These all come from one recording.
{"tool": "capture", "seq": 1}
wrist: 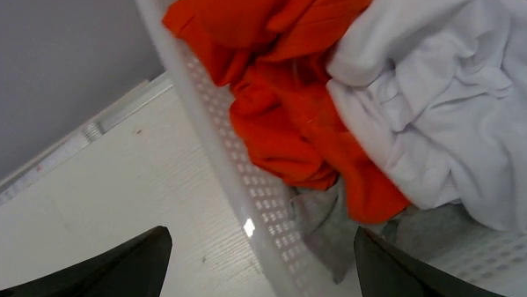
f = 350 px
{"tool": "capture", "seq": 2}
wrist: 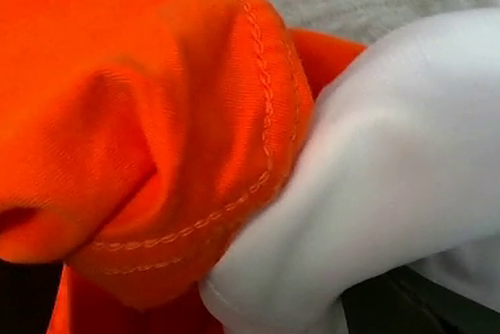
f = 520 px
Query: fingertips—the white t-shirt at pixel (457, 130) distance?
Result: 8.1 cm
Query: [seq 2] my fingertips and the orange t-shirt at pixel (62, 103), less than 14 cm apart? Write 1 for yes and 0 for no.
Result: 1
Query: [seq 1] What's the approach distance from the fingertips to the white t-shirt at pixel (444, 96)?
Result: 10.7 cm
